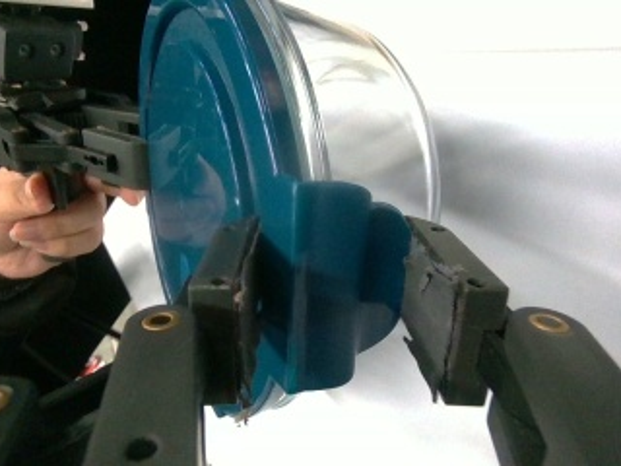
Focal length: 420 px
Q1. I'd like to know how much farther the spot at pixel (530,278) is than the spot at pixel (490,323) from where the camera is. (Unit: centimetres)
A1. approx. 9.7 centimetres

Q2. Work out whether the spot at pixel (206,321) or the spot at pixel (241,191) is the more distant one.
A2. the spot at pixel (241,191)

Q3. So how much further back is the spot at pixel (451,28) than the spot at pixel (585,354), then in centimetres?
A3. approx. 18.5 centimetres

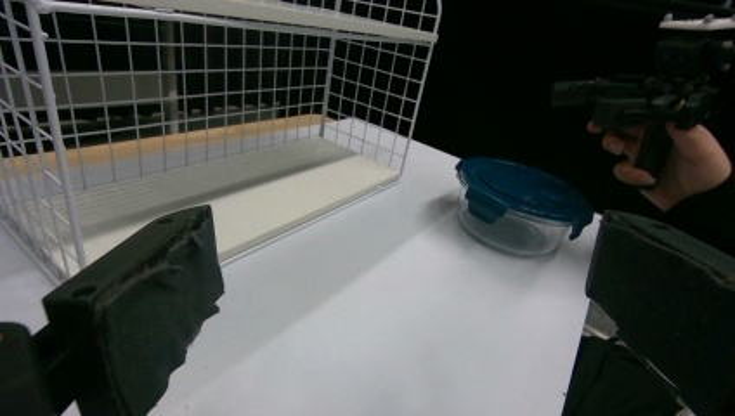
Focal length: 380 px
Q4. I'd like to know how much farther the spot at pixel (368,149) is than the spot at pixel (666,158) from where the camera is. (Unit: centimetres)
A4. approx. 25.4 centimetres

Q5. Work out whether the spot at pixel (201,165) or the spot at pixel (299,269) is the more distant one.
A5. the spot at pixel (201,165)

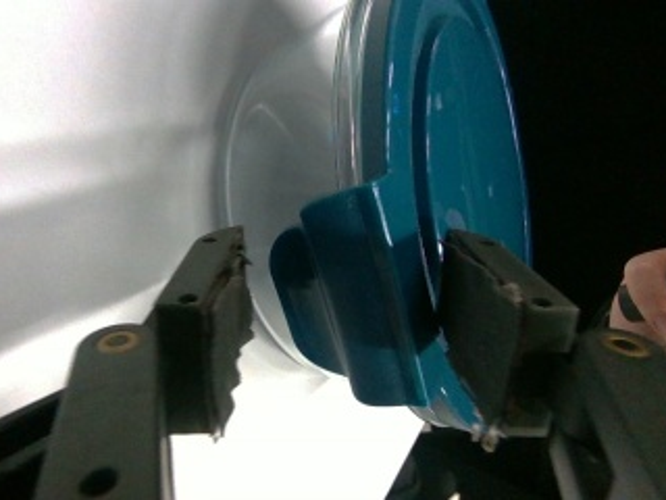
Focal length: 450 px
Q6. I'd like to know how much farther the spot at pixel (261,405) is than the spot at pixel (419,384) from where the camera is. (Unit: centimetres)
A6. approx. 6.3 centimetres

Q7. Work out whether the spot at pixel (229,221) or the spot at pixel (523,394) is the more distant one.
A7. the spot at pixel (229,221)

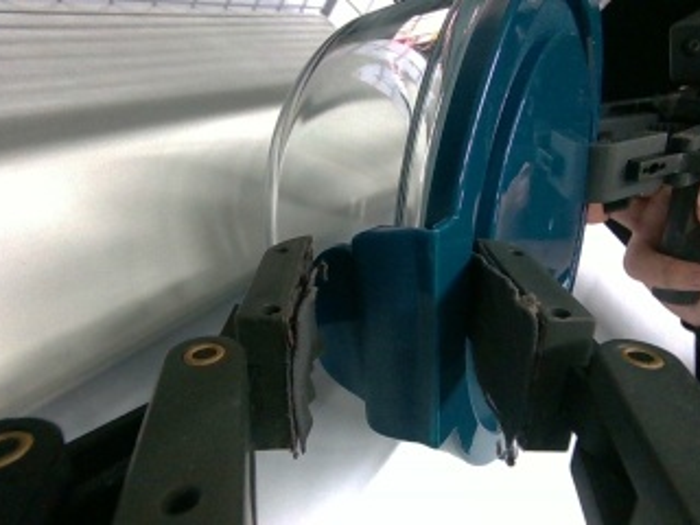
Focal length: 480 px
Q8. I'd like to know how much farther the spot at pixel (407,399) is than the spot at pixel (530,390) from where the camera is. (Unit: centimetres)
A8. approx. 2.9 centimetres

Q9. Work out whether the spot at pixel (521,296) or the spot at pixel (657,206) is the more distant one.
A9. the spot at pixel (657,206)

